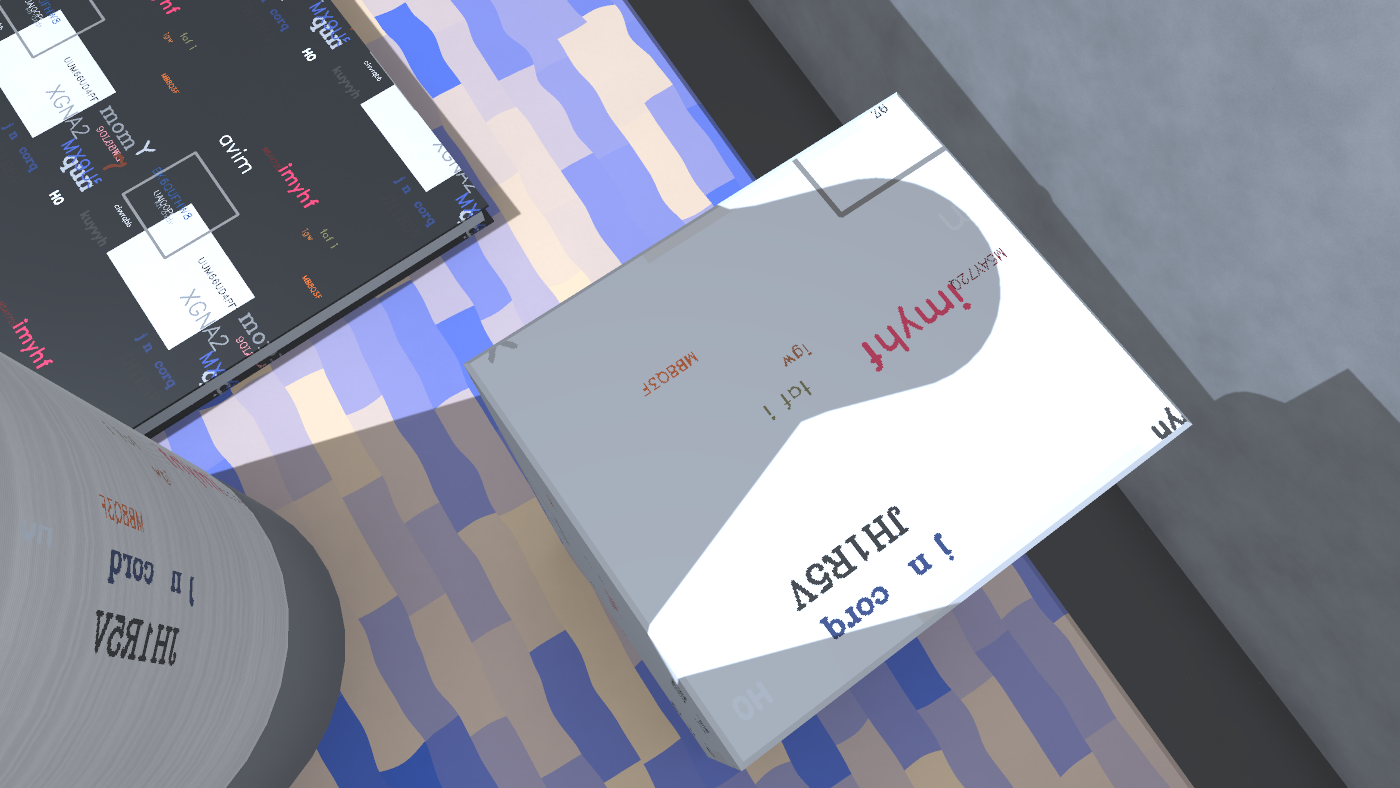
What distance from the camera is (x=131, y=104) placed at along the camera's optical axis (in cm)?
29.1

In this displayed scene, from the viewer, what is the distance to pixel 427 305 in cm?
28.4

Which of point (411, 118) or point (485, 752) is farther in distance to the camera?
point (411, 118)

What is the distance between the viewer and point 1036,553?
0.887 m

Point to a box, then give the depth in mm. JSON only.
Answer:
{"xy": [816, 424], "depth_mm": 142}

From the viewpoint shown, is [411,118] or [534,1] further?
[534,1]

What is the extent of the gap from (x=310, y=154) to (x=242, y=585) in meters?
0.138

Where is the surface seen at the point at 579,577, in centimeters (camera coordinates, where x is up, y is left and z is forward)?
(-4.6, 3.0, 26.2)

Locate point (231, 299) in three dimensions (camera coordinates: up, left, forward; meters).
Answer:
(0.025, 0.123, 0.273)

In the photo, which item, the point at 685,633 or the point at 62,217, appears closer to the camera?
the point at 685,633

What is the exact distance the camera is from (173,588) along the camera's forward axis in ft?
0.549

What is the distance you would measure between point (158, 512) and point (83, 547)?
0.027 m

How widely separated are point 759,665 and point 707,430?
1.24 inches

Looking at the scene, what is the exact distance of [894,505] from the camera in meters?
0.138

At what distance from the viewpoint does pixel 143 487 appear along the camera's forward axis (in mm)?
168

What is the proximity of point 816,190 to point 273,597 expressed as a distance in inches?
5.46

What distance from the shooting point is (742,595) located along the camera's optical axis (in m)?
0.134

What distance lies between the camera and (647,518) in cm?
13.7
